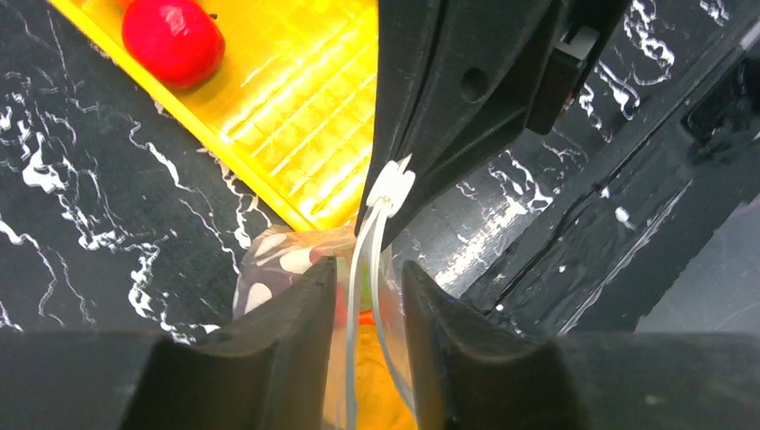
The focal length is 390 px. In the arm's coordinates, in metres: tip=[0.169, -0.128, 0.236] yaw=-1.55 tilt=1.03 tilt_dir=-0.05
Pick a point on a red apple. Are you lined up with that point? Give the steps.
Red apple: at (172, 39)
Going straight down, the gripper lands at: (342, 271)
Gap right in the picture ≈ -0.144 m
Gap up in the picture ≈ 0.186 m
Picture right, in the arm's axes = (cos(yaw), sin(yaw)) = (cos(-1.55), sin(-1.55)) = (0.021, -1.000)
Picture up, in the arm's axes = (-sin(yaw), cos(yaw)) = (1.000, 0.021)
Move = gap right × picture right + gap up × picture up = -0.144 × (0.021, -1.000) + 0.186 × (1.000, 0.021) = (0.183, 0.148) m
Target = tip + move = (0.169, -0.128) + (0.183, 0.148) = (0.352, 0.020) m
Length of the move = √(0.183² + 0.148²) = 0.235 m
Lined up (within 0.02 m)? 0.235 ≥ 0.02, so no
